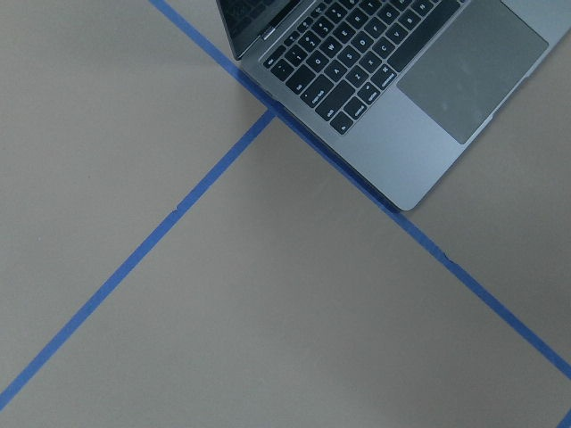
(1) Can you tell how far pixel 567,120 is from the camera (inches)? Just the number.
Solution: 15.8
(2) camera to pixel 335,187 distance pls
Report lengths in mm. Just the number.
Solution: 387
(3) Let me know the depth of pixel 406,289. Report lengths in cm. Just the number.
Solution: 38.3
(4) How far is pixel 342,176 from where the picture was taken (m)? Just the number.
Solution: 0.388
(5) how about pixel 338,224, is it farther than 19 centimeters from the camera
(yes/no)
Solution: Yes.
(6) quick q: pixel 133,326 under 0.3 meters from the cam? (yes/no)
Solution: No.
